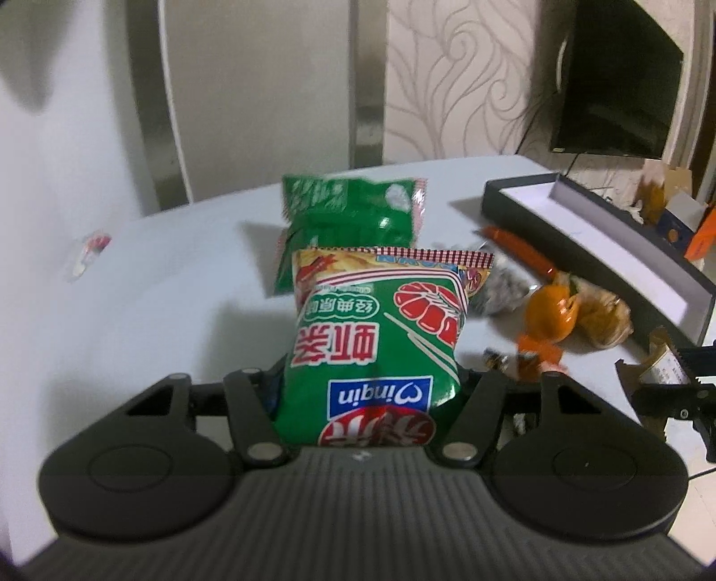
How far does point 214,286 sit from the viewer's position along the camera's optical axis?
0.907 feet

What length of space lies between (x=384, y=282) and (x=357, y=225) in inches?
5.30

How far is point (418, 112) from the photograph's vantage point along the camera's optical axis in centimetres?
58.5

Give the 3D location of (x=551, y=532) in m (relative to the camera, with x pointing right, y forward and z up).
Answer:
(0.030, 0.034, -0.040)

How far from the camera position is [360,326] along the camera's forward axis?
0.331 feet

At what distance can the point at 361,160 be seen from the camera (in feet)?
1.787

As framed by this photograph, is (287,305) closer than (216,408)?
No

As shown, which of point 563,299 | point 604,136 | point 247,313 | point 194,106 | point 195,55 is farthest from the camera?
point 604,136

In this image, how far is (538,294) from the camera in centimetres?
22.3

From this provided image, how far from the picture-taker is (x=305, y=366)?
0.097m

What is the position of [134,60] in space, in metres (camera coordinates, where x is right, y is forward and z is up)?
(-0.312, 0.299, 0.297)

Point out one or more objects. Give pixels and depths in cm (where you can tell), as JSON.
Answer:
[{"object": "green shrimp-chip bag", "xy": [381, 331], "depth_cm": 10.0}, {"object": "dark screen", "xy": [622, 90]}]

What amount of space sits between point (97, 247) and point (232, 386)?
0.381 m

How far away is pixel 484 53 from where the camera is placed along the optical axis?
54.1 cm

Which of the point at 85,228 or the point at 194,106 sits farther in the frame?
the point at 85,228

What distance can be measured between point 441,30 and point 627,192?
118.9 centimetres

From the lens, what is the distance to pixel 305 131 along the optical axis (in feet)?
1.586

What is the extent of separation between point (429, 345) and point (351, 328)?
0.97 inches
